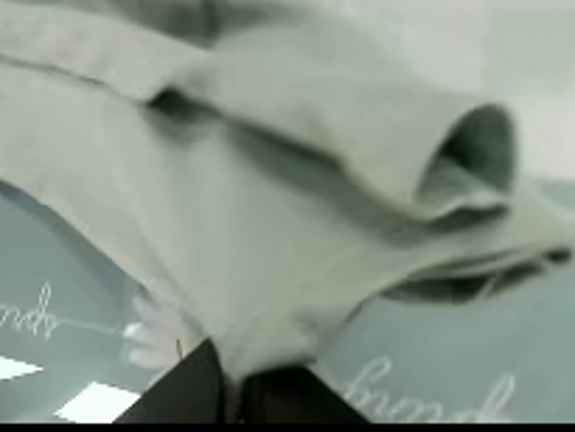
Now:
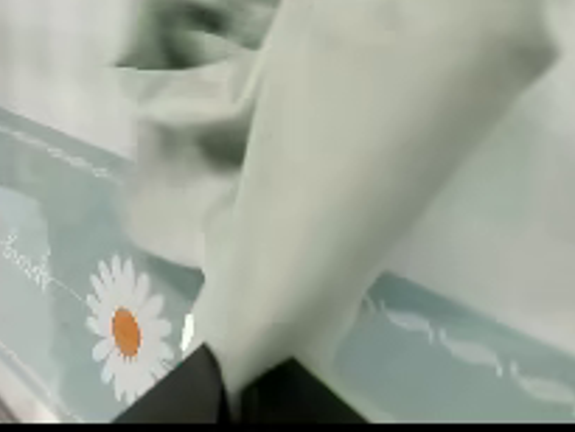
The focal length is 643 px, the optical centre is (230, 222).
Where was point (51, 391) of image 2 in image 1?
out of view
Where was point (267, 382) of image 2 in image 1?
on the gripper
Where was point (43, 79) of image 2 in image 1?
out of view
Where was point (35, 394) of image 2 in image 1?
out of view
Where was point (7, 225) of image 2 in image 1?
out of view
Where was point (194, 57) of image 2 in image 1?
out of view
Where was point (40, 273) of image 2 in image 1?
out of view
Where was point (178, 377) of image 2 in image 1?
on the gripper
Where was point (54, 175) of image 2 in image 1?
out of view
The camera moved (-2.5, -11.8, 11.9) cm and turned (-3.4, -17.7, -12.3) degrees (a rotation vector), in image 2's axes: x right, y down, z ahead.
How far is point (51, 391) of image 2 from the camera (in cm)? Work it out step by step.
Same point in image 1: out of view, so can't triangulate
Depth by eye ≈ 63.1 cm
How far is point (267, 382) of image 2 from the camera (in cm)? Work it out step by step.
Same point in image 1: it moves with the camera, so can't triangulate
Depth by eye ≈ 15.5 cm
